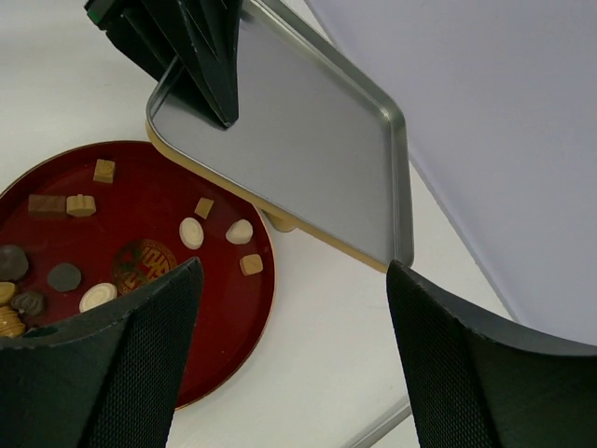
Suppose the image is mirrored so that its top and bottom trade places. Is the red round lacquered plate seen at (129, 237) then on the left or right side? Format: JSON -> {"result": "left"}
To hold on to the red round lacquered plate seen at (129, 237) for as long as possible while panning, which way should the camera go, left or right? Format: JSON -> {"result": "left"}
